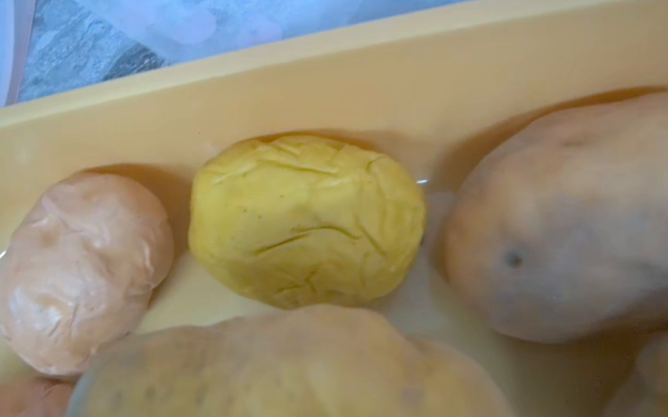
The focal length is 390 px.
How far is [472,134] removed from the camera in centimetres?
15.0

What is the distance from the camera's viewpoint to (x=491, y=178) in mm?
126

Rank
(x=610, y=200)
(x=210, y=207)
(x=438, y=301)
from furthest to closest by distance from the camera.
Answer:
(x=438, y=301) > (x=210, y=207) > (x=610, y=200)

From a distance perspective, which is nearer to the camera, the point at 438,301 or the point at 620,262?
the point at 620,262

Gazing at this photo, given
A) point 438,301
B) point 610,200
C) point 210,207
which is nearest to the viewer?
point 610,200

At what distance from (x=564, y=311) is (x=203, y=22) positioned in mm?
204

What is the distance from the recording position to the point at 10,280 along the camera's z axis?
13.0 centimetres

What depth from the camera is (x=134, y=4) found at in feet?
0.726

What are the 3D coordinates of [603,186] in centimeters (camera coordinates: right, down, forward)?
(6.8, -0.5, 11.1)

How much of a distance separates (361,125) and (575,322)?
0.086 m

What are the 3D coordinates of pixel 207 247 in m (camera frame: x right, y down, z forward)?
(-0.045, 0.013, 0.131)

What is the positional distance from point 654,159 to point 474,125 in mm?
50

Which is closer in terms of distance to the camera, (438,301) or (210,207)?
(210,207)

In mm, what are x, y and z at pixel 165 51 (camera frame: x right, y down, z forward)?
(-94, -80, 210)

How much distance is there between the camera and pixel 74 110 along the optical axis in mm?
124

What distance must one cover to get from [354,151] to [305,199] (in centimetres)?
2.3

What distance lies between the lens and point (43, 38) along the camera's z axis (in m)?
0.227

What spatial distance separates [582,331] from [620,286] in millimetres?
18

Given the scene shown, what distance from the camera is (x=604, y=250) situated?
0.112 m

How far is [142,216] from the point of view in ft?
0.466

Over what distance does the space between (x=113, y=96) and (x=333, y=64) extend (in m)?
0.072

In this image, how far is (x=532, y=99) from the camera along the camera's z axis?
0.137 m
